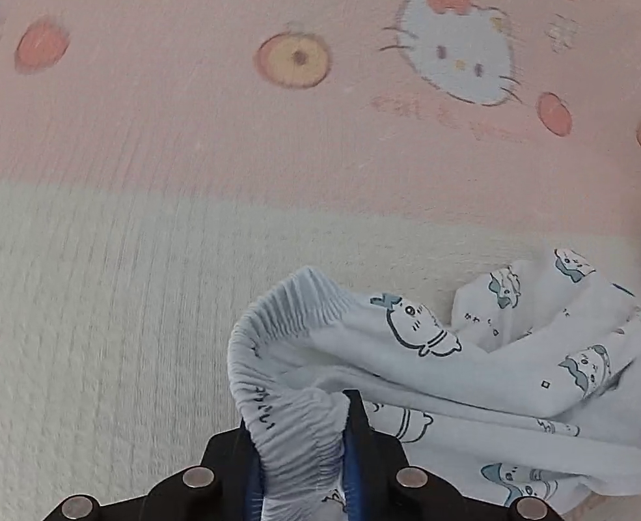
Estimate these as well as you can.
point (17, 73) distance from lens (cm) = 29
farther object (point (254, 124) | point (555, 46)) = point (555, 46)
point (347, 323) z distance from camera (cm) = 15
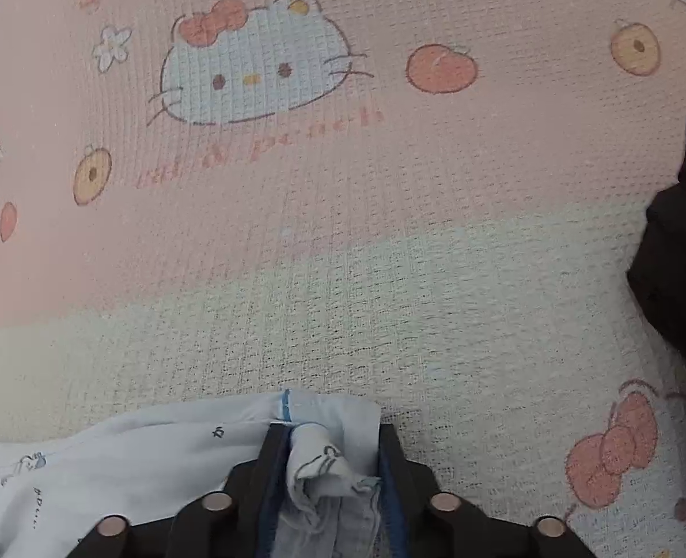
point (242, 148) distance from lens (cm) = 25
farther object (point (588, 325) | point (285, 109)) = point (285, 109)
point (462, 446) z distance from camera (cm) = 12
